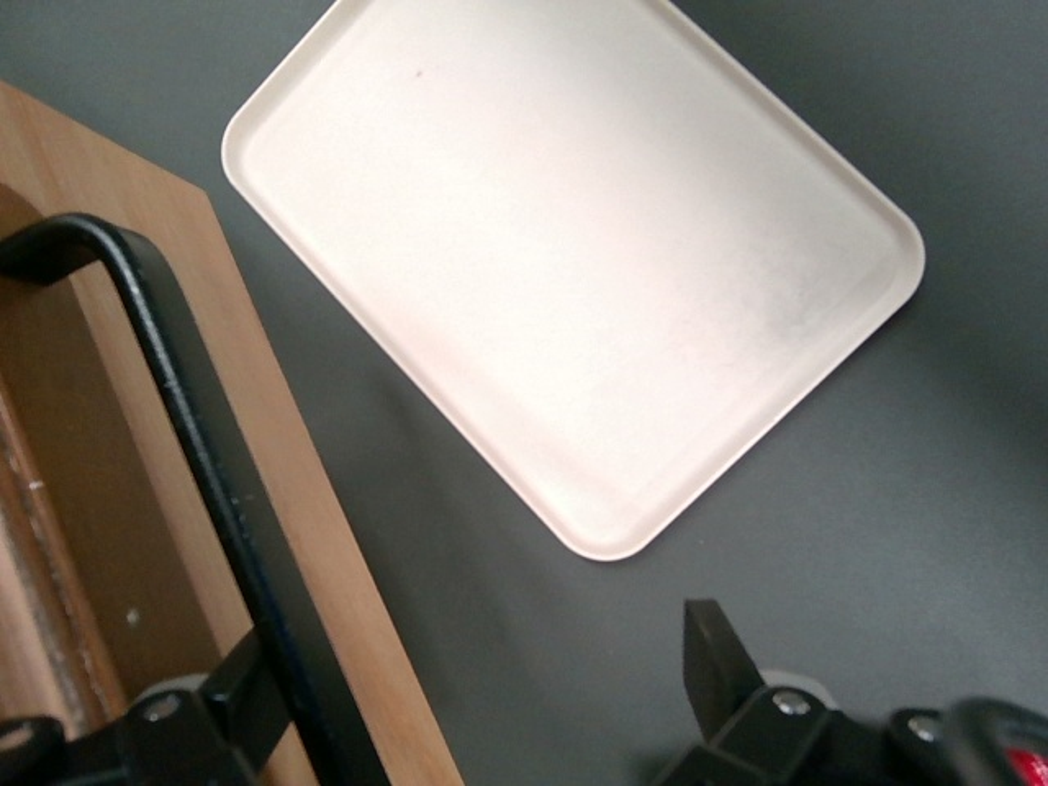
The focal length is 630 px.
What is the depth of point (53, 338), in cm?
14.7
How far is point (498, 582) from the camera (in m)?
0.397
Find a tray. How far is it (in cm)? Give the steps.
Pixel: (601, 246)
Edges: (397, 361), (724, 54)
Apparent size = √((724 − 397)² + (361 − 54)²) = 449 px
Physical size ≈ 27.3 cm
Depth = focal length × physical size ÷ apparent size = 630 × 27.3 ÷ 449 = 38.3 cm
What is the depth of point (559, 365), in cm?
39.1
